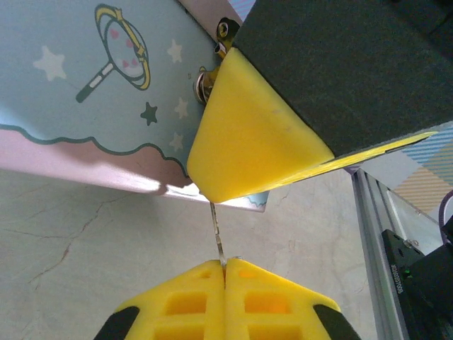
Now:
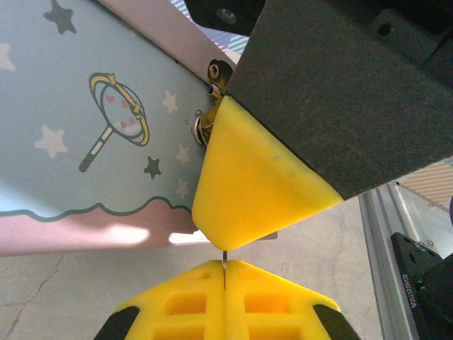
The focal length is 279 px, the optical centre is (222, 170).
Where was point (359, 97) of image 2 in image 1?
moved
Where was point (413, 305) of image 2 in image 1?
[400, 291]
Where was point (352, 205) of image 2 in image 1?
[349, 200]
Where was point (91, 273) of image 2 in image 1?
[126, 222]
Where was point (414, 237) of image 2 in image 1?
[402, 236]
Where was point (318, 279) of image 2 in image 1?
[319, 257]
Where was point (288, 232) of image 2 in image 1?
[293, 215]
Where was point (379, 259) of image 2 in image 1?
[371, 250]
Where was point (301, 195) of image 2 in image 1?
moved
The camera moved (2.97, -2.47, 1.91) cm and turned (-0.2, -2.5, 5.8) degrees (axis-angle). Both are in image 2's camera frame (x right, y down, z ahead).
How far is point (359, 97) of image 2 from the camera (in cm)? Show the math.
In image 1: it moved, so can't triangulate
Estimated depth ≈ 5.6 cm
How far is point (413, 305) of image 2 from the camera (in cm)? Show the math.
In image 1: (400, 291)
Lens distortion: small
Without the rotation = (400, 291) rotated by (0.2, 2.5, -5.8) degrees = (429, 274)
Parallax in y = 274 - 305 = -31 px
Pixels from centre = 274 - 170 = 104 px
Depth = (focal length · move down - pixels from centre · move ahead) / parallax = (279 · (-2.47) - 104 · 1.91) / (-31) = (-689.13 - 198.64) / (-31) = -887.77 / (-31) = 28.6 cm
